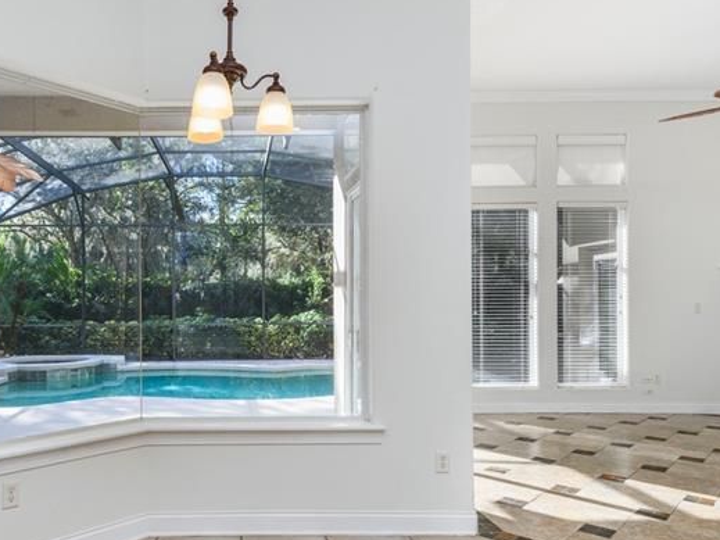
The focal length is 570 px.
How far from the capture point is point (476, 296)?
23.3 ft

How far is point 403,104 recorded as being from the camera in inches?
130

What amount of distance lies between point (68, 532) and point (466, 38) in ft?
10.9

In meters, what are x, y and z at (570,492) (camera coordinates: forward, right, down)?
(4.16, 1.35, 1.51)

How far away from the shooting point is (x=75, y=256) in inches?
110

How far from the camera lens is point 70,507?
2470 millimetres

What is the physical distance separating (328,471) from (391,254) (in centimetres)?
124

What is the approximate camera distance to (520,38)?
19.1ft

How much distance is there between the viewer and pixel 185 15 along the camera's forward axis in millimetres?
3055

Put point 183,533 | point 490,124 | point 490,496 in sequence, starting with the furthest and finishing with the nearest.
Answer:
point 490,124 → point 490,496 → point 183,533

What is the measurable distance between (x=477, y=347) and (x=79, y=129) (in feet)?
17.4

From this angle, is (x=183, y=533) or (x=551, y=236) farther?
(x=551, y=236)

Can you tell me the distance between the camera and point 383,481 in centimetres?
317

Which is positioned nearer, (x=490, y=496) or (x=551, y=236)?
(x=490, y=496)

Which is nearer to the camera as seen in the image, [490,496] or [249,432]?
[249,432]

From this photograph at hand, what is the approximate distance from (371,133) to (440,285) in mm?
909

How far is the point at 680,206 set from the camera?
751 centimetres

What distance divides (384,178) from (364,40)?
0.76m

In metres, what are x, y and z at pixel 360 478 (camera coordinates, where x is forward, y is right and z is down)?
(3.14, -0.02, 1.16)

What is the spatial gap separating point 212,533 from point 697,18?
5.80 meters

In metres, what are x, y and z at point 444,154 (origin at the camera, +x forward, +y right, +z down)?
(3.32, 0.41, -0.61)

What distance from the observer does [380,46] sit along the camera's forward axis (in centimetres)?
329

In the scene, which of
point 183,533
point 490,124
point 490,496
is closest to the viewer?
point 183,533
